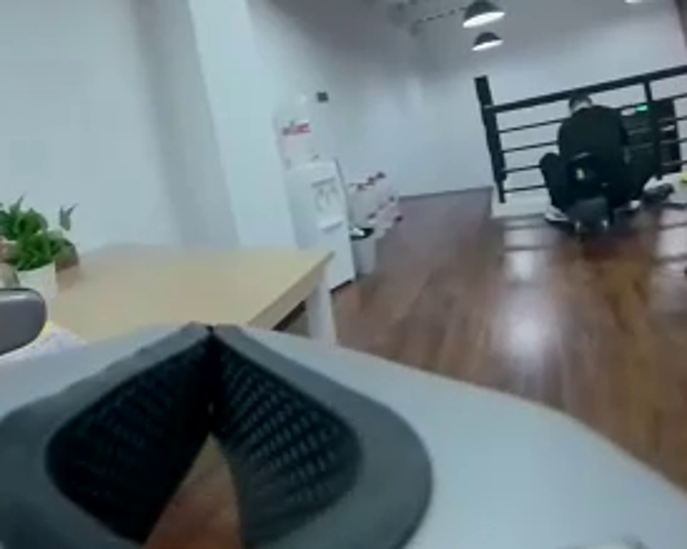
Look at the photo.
Operator: Of pixel (231, 161) and pixel (307, 31), is the latter farther from the camera? Reply YES or NO.
Robot: YES
Operator: Does pixel (63, 269) lie farther from the camera than pixel (329, 71)? Reply YES or NO.
Robot: NO
Operator: Which would the camera see as farther away: pixel (512, 256) or pixel (294, 447)?
Robot: pixel (512, 256)
Operator: Can you measure pixel (329, 71) to pixel (294, 447)? [m] Roughly is fine.
Robot: 3.7
Operator: what depth is pixel (241, 432) at
[m] Roughly is fine.
Robot: 0.1
